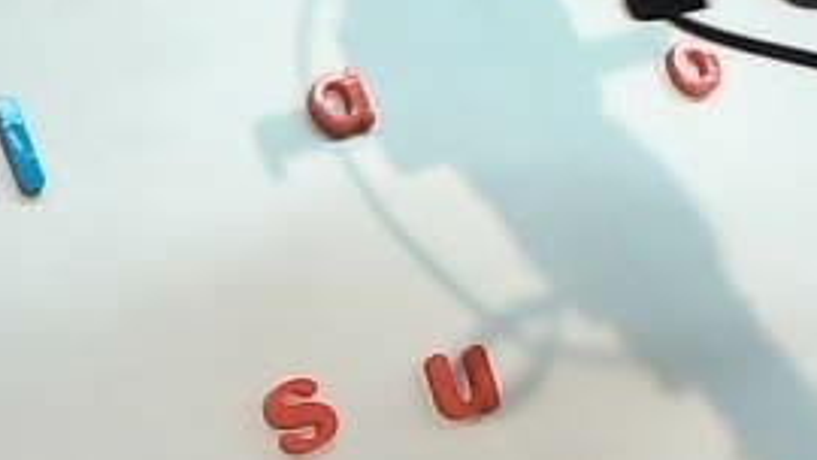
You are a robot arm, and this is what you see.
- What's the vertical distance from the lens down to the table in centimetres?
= 41.9
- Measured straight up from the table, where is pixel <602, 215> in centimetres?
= 0.0
